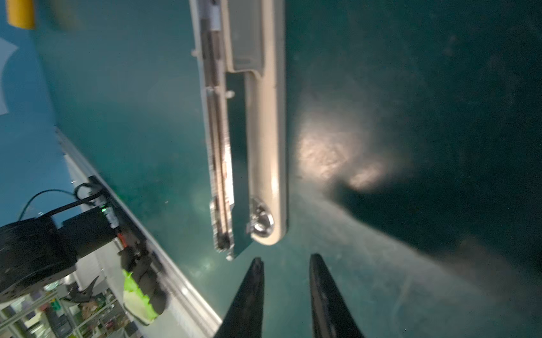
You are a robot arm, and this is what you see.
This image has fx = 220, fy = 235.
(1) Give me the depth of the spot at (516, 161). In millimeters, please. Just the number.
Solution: 63
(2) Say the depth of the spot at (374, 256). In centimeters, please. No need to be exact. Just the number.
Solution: 11
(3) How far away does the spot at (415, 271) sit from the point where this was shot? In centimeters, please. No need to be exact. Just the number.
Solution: 10
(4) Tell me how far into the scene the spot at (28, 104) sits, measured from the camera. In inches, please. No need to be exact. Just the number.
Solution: 19
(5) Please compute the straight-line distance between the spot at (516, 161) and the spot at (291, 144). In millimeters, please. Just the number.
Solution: 85
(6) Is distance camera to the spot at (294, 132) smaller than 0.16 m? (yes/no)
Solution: Yes
